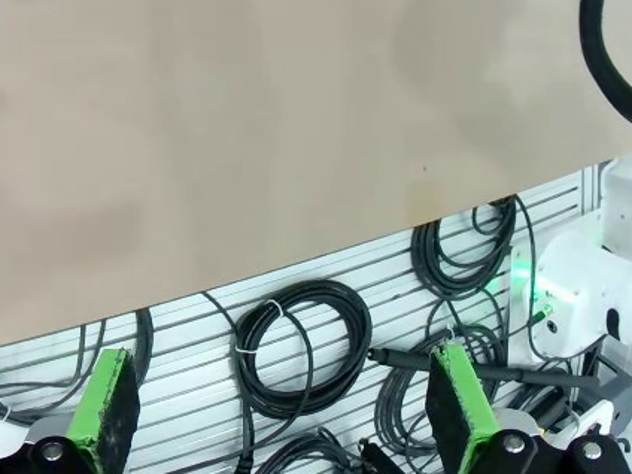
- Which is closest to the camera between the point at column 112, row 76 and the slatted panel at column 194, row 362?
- The point at column 112, row 76.
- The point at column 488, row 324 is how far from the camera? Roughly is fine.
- Roughly 792 mm.
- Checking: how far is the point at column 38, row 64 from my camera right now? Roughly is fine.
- Roughly 324 mm.
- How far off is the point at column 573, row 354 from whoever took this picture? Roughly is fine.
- Roughly 794 mm.
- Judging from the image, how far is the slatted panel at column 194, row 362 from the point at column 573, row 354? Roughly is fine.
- Roughly 592 mm.
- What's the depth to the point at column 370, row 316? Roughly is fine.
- Roughly 669 mm.
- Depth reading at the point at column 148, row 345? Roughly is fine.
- Roughly 558 mm.
